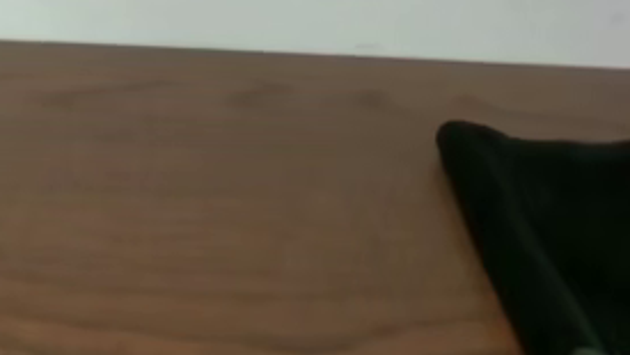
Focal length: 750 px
I need to know which is nearer the camera, the surface at [303, 131] or the surface at [475, 51]. surface at [303, 131]
Along the viewing direction, how far away is the surface at [351, 191] (inches)? 17.9
Is the surface at [5, 351] less than 8.1 inches out from the lens? No.
The surface at [441, 21]: less than 30 inches from camera? Yes.
